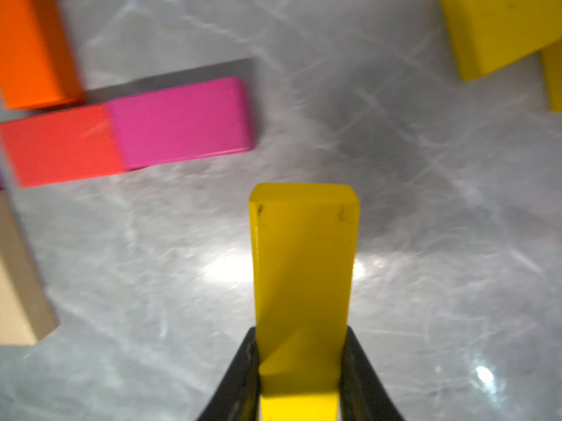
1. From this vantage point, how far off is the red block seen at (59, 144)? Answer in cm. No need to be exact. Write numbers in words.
Twelve centimetres.
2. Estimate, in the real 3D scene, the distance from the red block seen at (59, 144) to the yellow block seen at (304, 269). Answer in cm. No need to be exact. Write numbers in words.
Thirteen centimetres.
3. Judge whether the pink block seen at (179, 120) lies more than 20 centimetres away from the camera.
No.
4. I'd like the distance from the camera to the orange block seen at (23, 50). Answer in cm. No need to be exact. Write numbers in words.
Eleven centimetres.
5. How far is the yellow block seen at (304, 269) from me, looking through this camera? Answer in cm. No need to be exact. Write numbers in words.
Seven centimetres.
